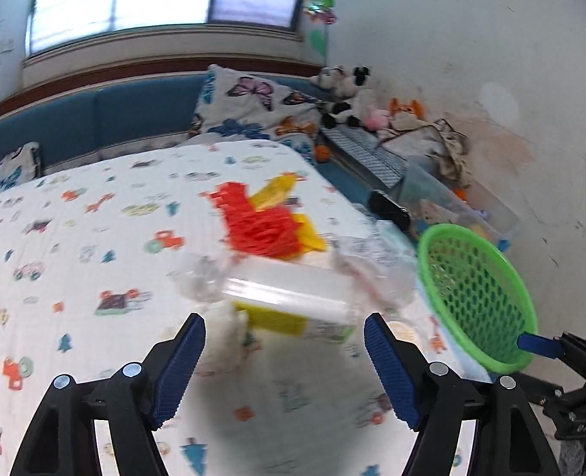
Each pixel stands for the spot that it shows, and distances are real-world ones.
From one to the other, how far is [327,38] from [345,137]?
2.483 feet

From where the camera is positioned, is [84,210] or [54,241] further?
[84,210]

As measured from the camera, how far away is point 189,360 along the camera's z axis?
3.50 inches

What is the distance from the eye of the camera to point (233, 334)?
169 mm

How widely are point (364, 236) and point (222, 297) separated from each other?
21.7 centimetres

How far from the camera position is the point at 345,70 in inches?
49.39

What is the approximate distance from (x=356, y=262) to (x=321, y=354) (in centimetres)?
8.5

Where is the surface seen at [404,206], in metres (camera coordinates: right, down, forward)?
(0.403, -0.115, 0.899)

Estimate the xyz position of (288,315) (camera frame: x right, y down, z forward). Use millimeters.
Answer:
(-4, 59, 196)

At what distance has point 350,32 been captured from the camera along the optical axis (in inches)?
46.61

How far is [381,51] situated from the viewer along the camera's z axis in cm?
107.3

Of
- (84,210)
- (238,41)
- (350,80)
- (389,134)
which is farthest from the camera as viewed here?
(238,41)

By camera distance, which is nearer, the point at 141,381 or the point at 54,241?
the point at 141,381

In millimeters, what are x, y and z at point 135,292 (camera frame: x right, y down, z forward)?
(-151, 51, 218)

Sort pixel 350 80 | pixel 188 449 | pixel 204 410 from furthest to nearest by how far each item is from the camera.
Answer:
pixel 350 80
pixel 204 410
pixel 188 449

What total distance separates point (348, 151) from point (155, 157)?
929mm

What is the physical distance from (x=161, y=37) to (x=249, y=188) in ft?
5.494

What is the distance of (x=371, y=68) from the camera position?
1.165 metres

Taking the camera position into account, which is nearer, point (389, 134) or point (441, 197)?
point (441, 197)

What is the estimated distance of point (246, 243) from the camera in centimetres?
22.9

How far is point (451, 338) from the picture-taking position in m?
0.241

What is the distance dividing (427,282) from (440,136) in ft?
2.736

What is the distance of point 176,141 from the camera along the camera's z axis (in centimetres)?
105.3
